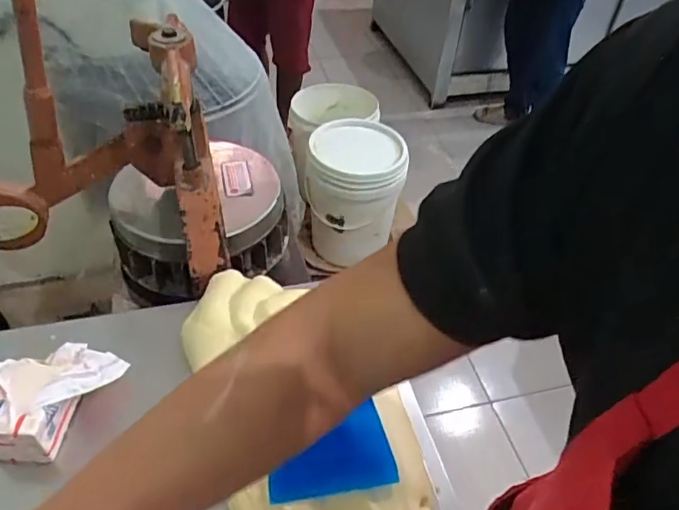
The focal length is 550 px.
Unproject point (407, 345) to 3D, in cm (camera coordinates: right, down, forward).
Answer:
(4.2, 5.6, 34.1)

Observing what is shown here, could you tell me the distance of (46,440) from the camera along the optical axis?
1.969ft

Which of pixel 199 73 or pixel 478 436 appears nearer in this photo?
pixel 199 73

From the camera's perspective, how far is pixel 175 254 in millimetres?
851

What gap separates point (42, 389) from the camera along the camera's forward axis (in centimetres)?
60.8

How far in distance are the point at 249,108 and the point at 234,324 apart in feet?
2.842

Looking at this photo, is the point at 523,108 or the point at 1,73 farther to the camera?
the point at 523,108

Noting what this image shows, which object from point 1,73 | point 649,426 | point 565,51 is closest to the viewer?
point 649,426

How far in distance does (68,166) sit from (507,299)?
30.12 inches

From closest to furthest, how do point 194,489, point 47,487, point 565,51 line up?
point 194,489, point 47,487, point 565,51

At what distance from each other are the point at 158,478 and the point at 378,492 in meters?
0.306

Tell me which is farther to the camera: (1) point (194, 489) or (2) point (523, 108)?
(2) point (523, 108)

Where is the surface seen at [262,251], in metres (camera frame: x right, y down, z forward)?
(-0.137, -0.006, 0.975)

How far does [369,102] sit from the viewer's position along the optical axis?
80.23 inches

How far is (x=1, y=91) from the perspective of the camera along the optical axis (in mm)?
1163

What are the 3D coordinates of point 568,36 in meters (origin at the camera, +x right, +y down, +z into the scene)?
(1.053, -1.005, 2.511)

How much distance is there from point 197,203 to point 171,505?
508 mm

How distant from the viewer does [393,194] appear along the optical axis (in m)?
1.641

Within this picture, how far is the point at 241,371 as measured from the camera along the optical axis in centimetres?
35.0

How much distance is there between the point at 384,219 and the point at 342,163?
0.729ft

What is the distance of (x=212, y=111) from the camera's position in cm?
131.9

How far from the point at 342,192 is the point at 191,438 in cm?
129.3

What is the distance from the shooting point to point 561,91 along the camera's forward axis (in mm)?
270
